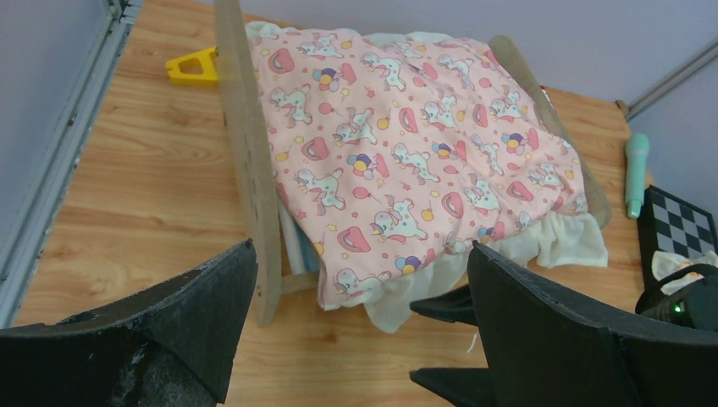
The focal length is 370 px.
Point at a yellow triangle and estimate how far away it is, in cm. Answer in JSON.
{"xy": [193, 64], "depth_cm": 59.0}
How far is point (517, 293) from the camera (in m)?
0.102
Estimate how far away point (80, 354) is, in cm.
5.5
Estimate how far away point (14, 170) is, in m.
0.450
